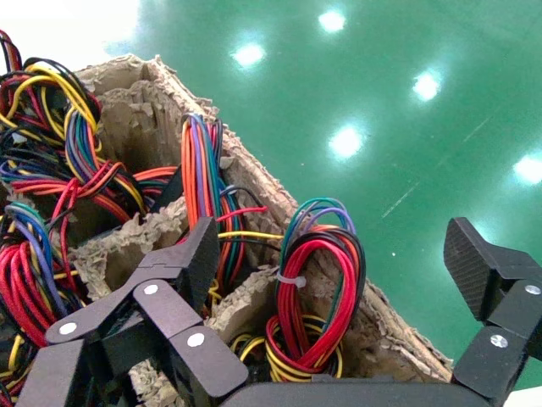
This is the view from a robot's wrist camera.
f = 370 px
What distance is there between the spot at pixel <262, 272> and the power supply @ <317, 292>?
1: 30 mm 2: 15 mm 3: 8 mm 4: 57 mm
1
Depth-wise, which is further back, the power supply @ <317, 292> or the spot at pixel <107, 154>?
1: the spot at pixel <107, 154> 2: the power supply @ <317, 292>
1
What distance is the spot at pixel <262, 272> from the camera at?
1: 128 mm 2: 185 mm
2
